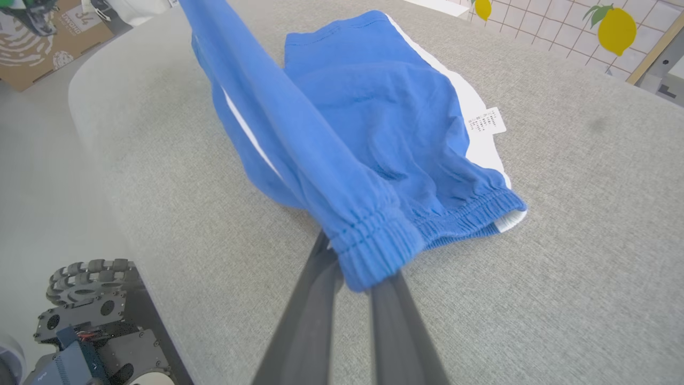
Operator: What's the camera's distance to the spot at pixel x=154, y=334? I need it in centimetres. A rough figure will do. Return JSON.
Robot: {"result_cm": 42}
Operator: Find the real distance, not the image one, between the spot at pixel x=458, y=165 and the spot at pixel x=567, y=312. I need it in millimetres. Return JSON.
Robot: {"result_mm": 113}
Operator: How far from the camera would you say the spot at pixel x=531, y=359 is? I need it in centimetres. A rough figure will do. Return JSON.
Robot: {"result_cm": 15}
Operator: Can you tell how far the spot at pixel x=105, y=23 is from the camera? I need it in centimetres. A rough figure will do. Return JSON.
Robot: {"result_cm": 118}
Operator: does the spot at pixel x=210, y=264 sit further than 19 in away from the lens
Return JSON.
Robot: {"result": false}
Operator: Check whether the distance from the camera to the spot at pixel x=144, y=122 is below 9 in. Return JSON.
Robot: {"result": false}
